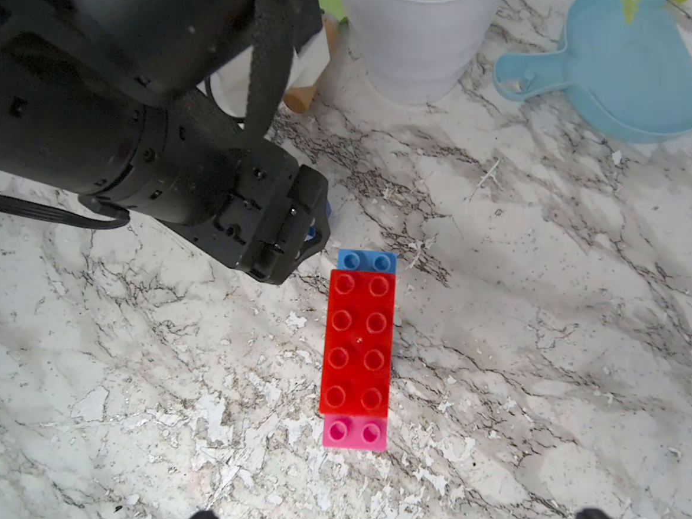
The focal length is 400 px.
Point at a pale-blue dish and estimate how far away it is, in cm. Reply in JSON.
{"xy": [614, 75], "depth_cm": 34.9}
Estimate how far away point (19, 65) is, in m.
0.106
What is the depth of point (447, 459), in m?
0.303
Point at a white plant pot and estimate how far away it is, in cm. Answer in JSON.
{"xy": [415, 25], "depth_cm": 25.2}
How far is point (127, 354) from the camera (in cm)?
31.5
